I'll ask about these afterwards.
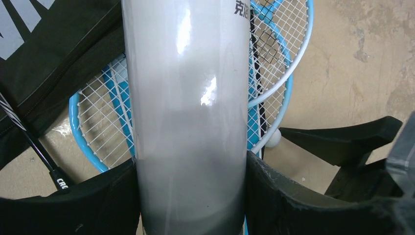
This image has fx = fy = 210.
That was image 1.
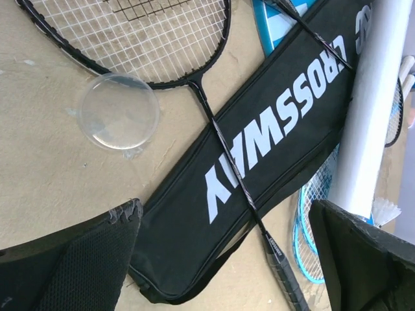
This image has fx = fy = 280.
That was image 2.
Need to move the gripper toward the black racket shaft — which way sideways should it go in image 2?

right

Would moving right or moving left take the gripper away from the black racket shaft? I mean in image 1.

right

